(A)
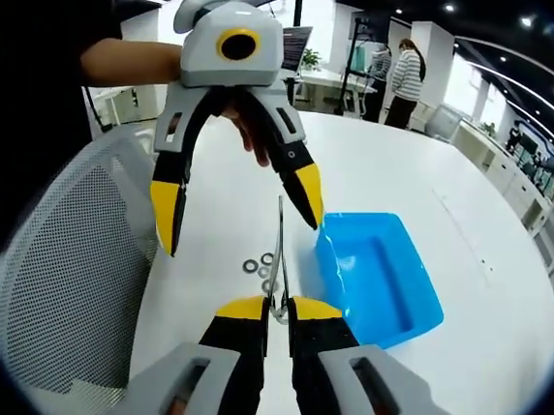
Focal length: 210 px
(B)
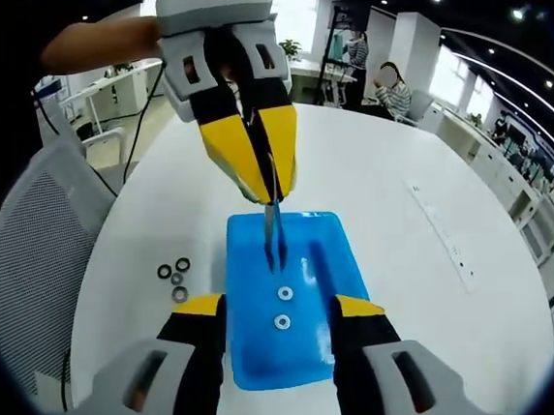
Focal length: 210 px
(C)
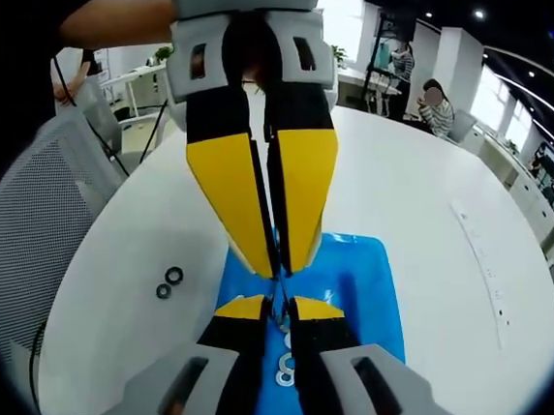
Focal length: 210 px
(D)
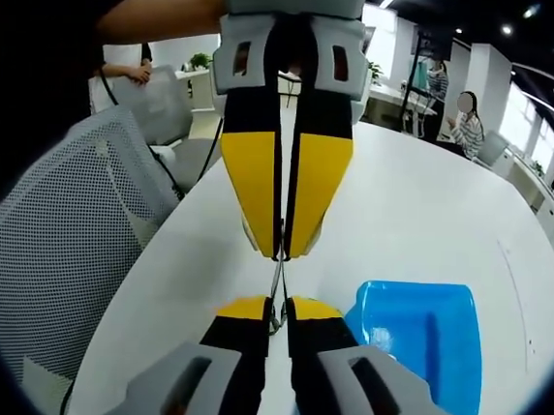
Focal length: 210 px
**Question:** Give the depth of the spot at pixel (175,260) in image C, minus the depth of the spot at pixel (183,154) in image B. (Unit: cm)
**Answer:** -19.9

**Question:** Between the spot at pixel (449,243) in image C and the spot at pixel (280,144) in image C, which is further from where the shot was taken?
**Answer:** spot at pixel (449,243) in image C

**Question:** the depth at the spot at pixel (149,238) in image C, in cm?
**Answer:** 19.5

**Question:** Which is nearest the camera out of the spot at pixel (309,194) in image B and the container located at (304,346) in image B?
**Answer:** container located at (304,346) in image B

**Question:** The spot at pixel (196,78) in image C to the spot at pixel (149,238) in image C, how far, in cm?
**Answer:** 19.0

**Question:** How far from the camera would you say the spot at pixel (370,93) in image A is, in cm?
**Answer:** 197.6

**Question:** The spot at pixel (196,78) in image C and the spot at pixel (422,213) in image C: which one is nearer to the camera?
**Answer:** spot at pixel (196,78) in image C

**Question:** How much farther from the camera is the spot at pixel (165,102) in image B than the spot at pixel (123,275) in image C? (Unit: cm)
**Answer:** 273.7

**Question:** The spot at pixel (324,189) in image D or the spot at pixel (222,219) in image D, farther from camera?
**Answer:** spot at pixel (222,219) in image D

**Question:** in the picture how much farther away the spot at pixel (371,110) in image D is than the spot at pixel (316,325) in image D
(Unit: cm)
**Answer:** 243.1

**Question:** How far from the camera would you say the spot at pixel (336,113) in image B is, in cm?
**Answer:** 66.9

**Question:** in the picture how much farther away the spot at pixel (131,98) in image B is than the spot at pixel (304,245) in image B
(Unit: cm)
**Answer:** 204.2

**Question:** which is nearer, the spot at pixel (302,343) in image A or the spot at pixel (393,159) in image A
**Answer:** spot at pixel (302,343) in image A

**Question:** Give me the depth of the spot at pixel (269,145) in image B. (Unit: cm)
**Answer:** 9.7

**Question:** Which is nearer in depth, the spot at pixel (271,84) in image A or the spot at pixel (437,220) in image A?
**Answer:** spot at pixel (271,84) in image A

